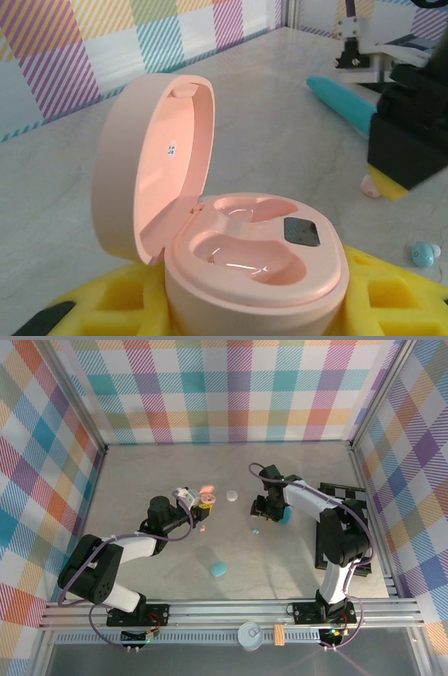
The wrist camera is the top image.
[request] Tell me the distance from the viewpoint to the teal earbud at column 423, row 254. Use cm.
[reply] 26 cm.
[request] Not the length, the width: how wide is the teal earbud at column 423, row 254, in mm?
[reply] 26 mm.
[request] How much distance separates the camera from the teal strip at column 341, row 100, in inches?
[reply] 17 in.
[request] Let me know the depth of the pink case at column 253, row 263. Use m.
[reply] 0.07 m.
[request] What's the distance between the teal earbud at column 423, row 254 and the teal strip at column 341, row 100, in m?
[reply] 0.23 m.
